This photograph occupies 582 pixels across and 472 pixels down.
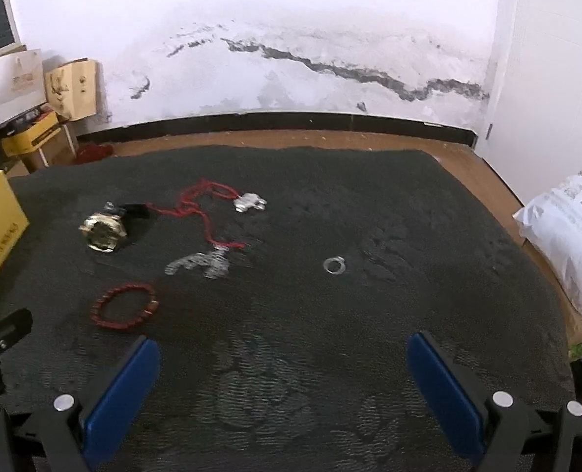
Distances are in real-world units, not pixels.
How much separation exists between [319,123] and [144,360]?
65.48 inches

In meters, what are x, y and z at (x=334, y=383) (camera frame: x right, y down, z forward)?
(0.035, 0.115, 0.214)

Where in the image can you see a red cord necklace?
(192, 207)

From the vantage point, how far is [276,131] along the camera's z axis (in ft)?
5.268

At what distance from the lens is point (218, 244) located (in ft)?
1.053

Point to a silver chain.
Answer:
(203, 259)

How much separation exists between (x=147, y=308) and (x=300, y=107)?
1514mm

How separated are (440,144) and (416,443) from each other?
179.7cm

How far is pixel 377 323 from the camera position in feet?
0.837

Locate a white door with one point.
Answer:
(578,55)

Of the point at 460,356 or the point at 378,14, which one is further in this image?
the point at 378,14

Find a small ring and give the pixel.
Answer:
(334, 266)

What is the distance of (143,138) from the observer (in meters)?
1.587

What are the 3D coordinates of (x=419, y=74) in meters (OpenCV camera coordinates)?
(0.710, -0.907, 1.389)

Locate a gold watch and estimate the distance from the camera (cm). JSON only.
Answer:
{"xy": [104, 230], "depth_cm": 29.7}

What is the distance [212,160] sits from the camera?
46.3 cm

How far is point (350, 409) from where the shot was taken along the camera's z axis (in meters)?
0.197

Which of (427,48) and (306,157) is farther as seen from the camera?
(427,48)

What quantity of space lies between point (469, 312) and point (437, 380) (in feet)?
0.734

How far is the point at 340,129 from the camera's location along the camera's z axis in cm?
162.2

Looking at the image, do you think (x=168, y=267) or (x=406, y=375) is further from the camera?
(x=168, y=267)

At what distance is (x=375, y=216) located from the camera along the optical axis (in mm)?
365

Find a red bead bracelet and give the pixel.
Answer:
[126, 305]
